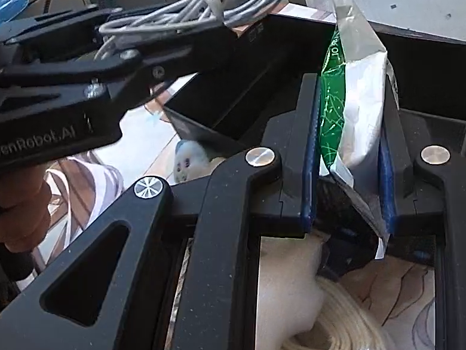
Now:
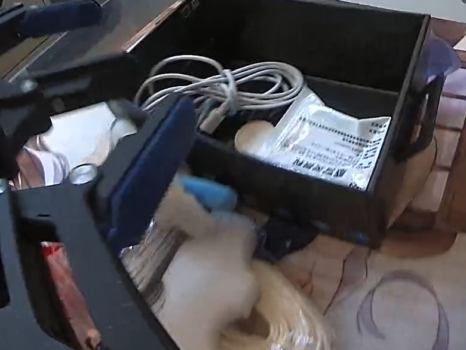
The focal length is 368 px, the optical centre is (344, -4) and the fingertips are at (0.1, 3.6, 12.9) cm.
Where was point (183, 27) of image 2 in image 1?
[249, 50]
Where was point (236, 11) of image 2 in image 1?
[301, 36]
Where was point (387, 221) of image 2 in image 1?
[445, 240]
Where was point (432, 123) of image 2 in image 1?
out of view
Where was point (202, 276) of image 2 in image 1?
[272, 291]
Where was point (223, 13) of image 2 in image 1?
[287, 38]
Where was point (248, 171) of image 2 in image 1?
[322, 191]
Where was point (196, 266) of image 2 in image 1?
[267, 281]
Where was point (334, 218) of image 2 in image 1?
[399, 237]
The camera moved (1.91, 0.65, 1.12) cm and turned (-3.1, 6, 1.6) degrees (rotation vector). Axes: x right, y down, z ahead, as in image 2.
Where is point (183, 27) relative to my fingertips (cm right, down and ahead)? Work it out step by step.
Match in image 1: (249, 50)
Lens distortion: too large to triangulate
Estimated depth ~ 25.3 cm
Right of the camera ~ -11.9 cm
Down from the camera ~ 2.3 cm
Offset = (right, down, depth) - fingertips = (-11.9, 2.3, 25.3) - (0.1, 3.6, 12.9) = (-12.0, -1.3, 12.4) cm
Between the fingers? no
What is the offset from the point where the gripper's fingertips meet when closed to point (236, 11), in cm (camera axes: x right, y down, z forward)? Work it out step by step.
Match in image 1: (301, 36)
Lens distortion: too large to triangulate
Estimated depth ~ 26.3 cm
Right of the camera ~ -8.0 cm
Down from the camera ~ 1.1 cm
Offset = (right, down, depth) - fingertips = (-8.0, 1.1, 26.3) - (0.1, 3.6, 12.9) = (-8.1, -2.5, 13.4) cm
Between the fingers? no
